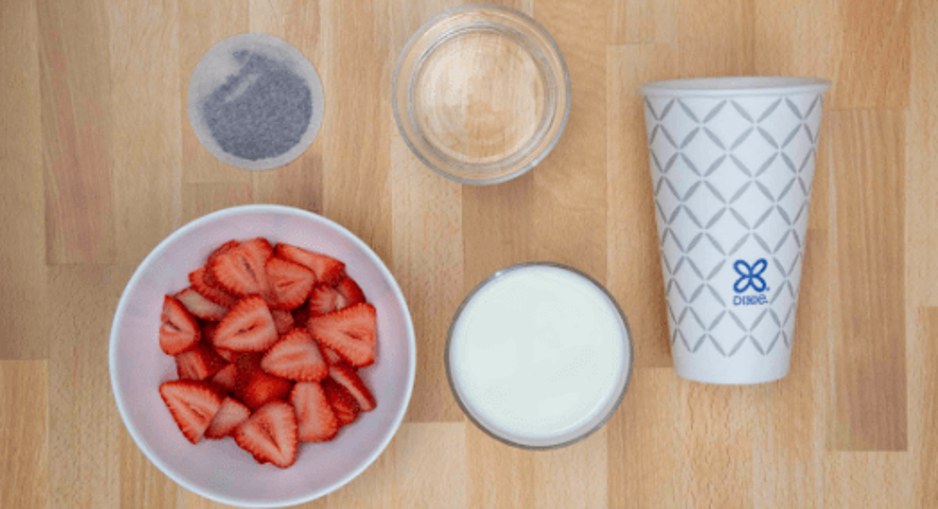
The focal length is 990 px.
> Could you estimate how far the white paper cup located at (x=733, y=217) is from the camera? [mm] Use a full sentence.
The range from the camera to the white paper cup located at (x=733, y=217) is 421 mm.
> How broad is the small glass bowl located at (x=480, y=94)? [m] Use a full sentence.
The width across the small glass bowl located at (x=480, y=94) works out to 0.08 m.
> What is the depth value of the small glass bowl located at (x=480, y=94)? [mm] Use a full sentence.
The small glass bowl located at (x=480, y=94) lies at roughly 480 mm from the camera.
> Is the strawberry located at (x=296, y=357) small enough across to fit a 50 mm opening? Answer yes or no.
yes
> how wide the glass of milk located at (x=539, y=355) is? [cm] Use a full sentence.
The real-world width of the glass of milk located at (x=539, y=355) is close to 8 cm.
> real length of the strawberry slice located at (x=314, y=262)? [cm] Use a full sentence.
The actual length of the strawberry slice located at (x=314, y=262) is close to 3 cm.
